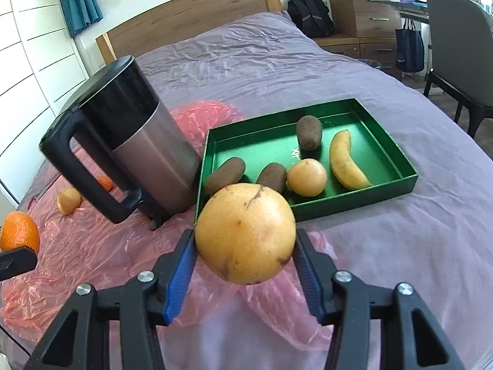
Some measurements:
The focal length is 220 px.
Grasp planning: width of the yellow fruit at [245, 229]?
approx. 5.0 cm
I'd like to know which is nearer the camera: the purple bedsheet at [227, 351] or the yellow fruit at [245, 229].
the yellow fruit
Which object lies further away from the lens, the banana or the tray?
the tray
